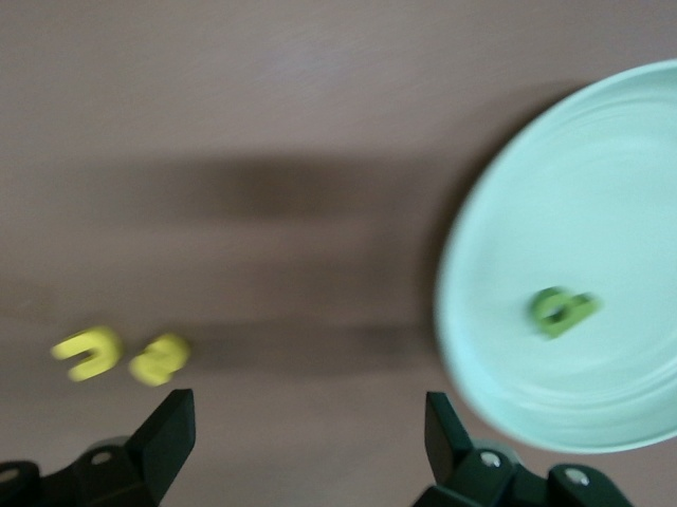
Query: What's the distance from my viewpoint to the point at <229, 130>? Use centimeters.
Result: About 18.6 centimeters from the camera.
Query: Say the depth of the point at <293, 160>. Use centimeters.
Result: It's 19.1 centimeters away.
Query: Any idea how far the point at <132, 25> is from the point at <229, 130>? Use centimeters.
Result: Around 5.6 centimeters, point to point.
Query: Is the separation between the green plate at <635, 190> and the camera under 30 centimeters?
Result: yes
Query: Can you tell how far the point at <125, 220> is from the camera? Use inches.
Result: Approximately 7.7 inches.
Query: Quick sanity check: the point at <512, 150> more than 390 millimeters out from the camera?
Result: no
